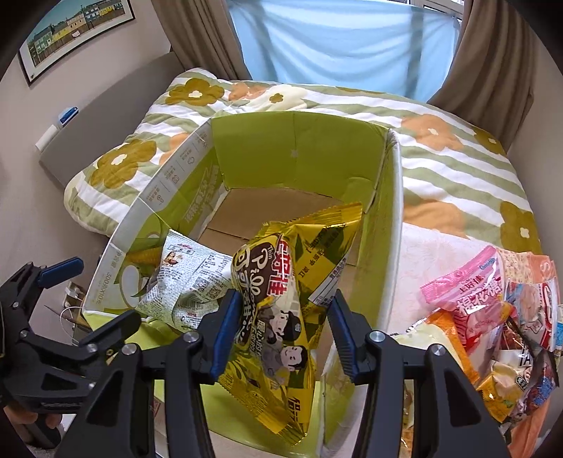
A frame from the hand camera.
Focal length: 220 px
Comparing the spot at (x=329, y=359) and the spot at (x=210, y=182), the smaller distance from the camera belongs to the spot at (x=329, y=359).
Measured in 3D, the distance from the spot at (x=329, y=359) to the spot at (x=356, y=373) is 16cm.
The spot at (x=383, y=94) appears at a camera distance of 77cm.
